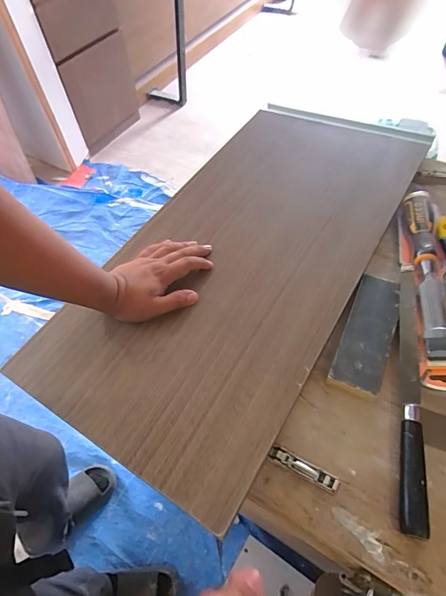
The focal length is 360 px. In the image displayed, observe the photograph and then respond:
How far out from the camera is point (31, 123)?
181.4 cm

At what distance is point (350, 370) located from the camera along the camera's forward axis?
17.32 inches

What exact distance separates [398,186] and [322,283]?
23.9cm

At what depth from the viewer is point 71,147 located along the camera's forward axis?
1.927 meters

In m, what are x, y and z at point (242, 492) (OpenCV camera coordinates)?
(0.019, 0.195, 0.364)

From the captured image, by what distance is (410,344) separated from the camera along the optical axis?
0.460 metres

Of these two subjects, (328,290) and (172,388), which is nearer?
(172,388)

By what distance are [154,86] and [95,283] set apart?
2.437 metres

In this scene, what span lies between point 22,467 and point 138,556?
61.4 cm

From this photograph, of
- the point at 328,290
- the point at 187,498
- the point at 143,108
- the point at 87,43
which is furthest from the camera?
the point at 143,108

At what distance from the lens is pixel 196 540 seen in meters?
1.005

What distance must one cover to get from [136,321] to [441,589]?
422 mm

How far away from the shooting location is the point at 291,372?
431 millimetres

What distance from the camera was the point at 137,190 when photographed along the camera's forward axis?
1890 mm

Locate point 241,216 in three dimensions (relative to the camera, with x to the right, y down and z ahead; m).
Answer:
(0.030, -0.137, 0.617)

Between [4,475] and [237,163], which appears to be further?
[237,163]

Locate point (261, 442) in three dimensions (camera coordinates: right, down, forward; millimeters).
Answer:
(40, 153, 387)

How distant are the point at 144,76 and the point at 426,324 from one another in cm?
246.1

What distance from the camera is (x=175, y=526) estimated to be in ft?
3.359

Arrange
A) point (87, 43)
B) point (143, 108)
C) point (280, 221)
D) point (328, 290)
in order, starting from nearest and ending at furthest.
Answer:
point (328, 290) → point (280, 221) → point (87, 43) → point (143, 108)

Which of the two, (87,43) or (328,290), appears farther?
(87,43)

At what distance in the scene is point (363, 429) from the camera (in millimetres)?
419

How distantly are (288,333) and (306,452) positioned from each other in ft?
0.455
